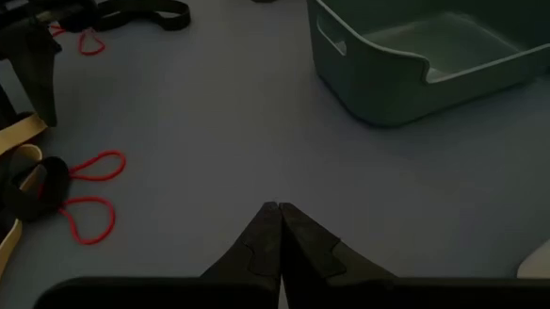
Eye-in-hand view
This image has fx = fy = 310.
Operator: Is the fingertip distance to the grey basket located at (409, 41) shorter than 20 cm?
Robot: no
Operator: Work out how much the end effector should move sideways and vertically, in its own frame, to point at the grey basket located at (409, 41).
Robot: right 14.9 cm; up 6.2 cm
